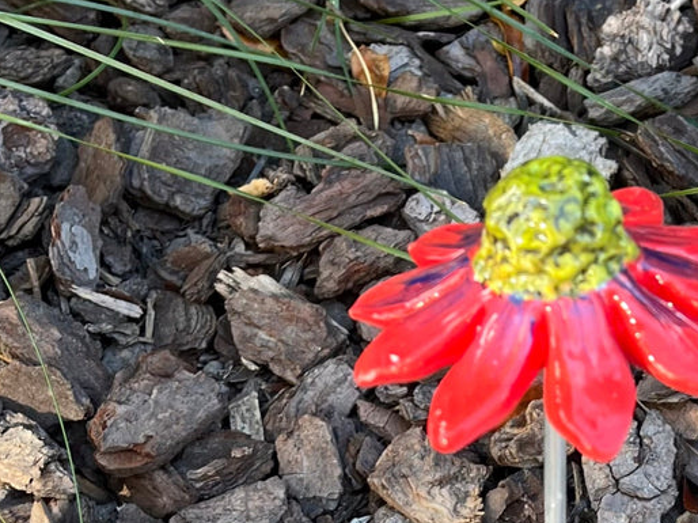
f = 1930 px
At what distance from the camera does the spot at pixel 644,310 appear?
17.4 inches
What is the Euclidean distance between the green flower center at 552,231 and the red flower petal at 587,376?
1.3 inches
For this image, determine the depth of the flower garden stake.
17.2 inches
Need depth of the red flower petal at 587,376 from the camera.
17.1 inches
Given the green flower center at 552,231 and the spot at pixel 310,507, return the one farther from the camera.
the spot at pixel 310,507
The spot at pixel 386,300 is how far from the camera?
18.2 inches
